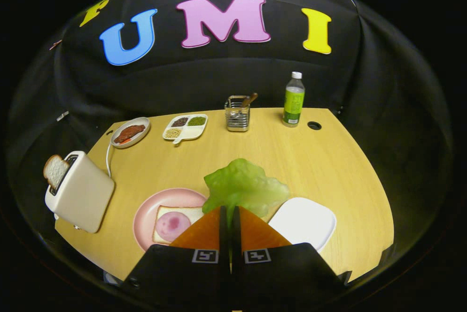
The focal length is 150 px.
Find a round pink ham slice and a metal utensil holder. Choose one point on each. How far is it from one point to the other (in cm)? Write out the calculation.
Round pink ham slice: at (172, 226), depth ≈ 23.8 cm
Metal utensil holder: at (237, 113), depth ≈ 47.6 cm
Gap in the image plane ≈ 32.1 cm
Depth gap = 47.6 − 23.8 = 23.8 cm
Straight-line distance = √(gap in the image plane² + depth gap²) = √(32.1² + 23.8²) = 40.0 cm
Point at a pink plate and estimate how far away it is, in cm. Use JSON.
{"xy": [144, 215], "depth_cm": 26.8}
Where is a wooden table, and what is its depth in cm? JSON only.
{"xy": [326, 161], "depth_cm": 37.8}
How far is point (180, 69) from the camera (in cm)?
54.7
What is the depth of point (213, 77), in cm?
58.7
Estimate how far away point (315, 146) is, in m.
0.427
